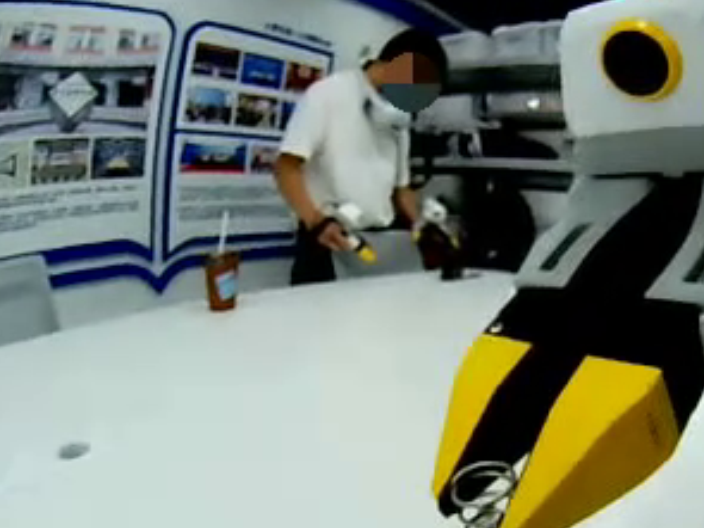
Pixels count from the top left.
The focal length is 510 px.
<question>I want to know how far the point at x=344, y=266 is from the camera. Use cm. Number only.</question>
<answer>164.0</answer>
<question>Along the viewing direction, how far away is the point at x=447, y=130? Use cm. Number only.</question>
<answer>260.3</answer>
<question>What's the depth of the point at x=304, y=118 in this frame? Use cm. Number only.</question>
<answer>150.3</answer>
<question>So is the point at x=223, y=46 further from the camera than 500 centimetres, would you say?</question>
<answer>no</answer>
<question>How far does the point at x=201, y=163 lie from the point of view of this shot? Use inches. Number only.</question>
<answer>95.0</answer>
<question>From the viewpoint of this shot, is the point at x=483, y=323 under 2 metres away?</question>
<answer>yes</answer>
